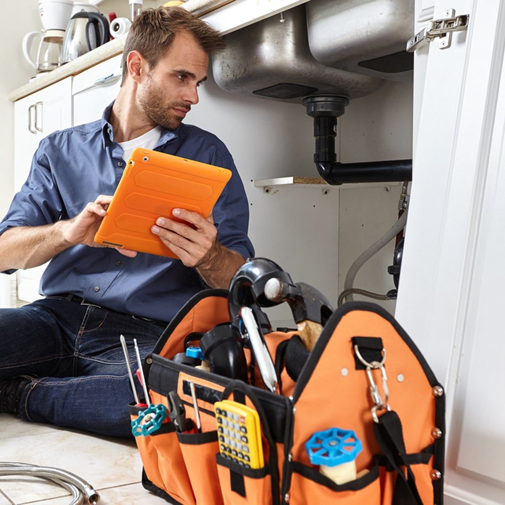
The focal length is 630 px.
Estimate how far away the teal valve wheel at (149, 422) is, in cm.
87.5
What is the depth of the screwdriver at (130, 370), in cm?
93.9
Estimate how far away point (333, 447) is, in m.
0.651
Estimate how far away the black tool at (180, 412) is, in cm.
81.8
